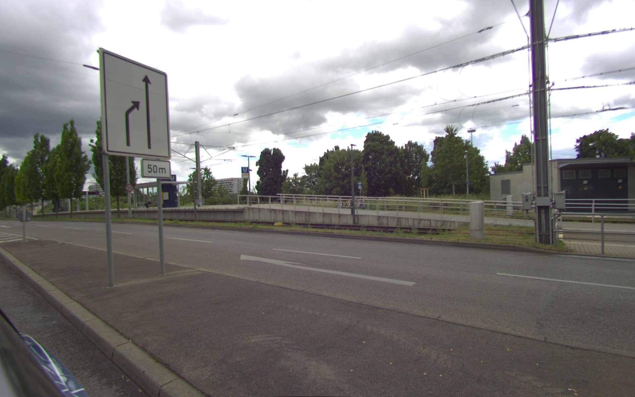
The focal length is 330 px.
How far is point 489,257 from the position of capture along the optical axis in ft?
25.8

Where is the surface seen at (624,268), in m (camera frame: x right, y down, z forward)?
(6.06, 1.34, 6.41)

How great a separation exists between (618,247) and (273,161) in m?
53.1

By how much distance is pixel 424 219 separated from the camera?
681 inches

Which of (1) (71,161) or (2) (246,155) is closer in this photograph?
(2) (246,155)

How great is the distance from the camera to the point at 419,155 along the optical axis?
48.8 m

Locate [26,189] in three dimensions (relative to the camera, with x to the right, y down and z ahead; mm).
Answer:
(-34837, -967, 40223)

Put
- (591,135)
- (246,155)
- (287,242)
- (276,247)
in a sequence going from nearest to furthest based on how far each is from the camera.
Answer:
(276,247), (287,242), (246,155), (591,135)

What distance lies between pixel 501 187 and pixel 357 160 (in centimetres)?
2039

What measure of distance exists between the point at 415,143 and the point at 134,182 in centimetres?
3776

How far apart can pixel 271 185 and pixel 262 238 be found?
46836 millimetres

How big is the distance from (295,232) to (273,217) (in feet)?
34.4

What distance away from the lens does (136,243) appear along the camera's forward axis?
1173cm

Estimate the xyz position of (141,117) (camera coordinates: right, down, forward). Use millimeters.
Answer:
(-2983, -1347, 5752)

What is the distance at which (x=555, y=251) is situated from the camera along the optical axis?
27.7ft

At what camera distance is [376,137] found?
48748mm

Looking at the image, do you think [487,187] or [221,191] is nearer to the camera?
[487,187]

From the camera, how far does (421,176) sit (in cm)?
4366

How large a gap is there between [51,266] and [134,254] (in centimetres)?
247

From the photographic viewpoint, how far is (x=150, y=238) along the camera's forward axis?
13526 millimetres

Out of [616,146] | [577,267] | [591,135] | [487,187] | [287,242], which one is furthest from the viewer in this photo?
[591,135]

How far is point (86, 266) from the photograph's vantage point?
675 centimetres
